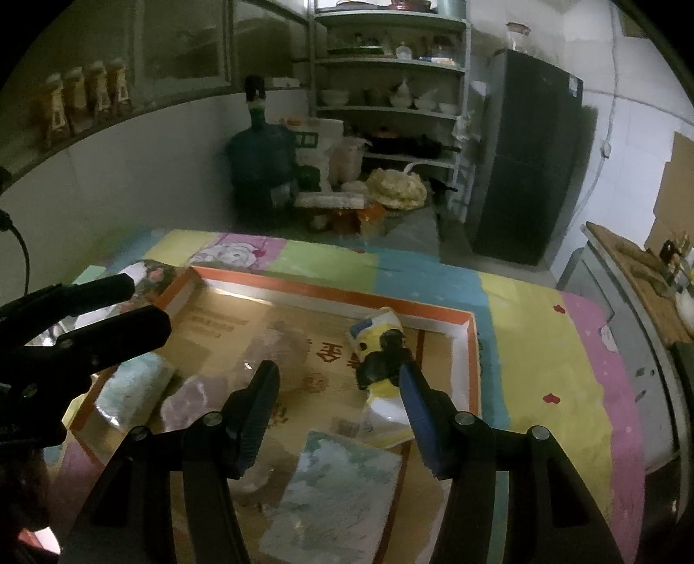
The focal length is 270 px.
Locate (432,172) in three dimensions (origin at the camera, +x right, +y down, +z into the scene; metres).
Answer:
(0.662, -0.907, 1.713)

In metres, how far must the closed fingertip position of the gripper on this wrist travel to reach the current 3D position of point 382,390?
0.05

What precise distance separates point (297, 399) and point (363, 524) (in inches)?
4.40

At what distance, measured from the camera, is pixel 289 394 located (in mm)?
194

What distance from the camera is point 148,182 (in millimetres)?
549

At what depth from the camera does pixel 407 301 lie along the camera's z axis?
0.22m

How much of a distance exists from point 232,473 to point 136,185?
765 millimetres

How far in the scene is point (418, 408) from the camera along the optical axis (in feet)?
0.29

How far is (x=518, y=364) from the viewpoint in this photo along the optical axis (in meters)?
0.20

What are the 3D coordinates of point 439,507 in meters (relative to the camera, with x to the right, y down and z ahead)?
(0.065, 0.139, 0.126)

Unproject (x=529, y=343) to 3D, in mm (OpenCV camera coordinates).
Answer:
(194, 48, 222)

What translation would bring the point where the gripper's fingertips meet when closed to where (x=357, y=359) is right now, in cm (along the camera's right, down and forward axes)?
(1.2, 1.5, 8.9)

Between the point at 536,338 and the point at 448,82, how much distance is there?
6.572ft

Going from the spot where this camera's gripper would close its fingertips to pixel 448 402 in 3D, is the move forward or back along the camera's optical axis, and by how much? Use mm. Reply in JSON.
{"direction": "back", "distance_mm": 40}

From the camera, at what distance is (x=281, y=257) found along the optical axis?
337 millimetres

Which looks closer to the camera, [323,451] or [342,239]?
[323,451]

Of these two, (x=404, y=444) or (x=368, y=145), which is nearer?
(x=404, y=444)

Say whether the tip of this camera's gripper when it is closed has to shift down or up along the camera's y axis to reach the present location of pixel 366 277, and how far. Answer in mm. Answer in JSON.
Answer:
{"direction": "up", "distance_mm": 59}

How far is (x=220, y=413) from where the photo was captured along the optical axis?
0.257ft

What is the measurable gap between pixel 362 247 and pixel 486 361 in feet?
2.35

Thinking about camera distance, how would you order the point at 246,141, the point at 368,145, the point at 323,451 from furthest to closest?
the point at 368,145 > the point at 246,141 > the point at 323,451

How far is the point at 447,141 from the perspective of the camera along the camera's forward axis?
164.4 cm

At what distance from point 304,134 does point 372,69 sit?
103.5cm

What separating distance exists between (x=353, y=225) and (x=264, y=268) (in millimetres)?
652

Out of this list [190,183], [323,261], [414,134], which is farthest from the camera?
[414,134]

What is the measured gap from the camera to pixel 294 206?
944mm
